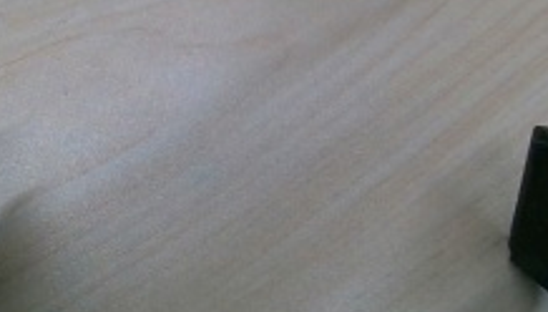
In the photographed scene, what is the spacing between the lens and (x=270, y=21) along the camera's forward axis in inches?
4.68

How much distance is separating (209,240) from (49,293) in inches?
1.16

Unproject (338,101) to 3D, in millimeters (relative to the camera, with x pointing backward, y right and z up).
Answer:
(-113, 13, 11)

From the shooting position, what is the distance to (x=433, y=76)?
0.12 meters

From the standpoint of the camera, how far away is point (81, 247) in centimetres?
9.6

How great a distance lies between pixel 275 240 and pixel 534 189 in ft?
0.14

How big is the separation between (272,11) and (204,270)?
0.06 metres

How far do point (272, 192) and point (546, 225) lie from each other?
44 millimetres

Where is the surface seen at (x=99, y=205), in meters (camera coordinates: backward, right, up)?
(-0.099, -0.033, -0.009)

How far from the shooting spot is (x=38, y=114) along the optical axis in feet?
0.34

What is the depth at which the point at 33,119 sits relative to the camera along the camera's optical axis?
0.341 ft

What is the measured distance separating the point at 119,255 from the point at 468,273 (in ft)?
0.20

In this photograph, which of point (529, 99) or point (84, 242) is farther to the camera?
point (529, 99)

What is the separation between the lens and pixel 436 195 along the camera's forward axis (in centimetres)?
10.8

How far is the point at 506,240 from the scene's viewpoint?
0.348 ft

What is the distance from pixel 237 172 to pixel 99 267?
31mm

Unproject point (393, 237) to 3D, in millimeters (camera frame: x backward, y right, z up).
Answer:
(-103, 21, -15)

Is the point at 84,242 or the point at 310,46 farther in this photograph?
the point at 310,46

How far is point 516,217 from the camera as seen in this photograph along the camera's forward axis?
0.10m

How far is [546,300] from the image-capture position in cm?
10.3
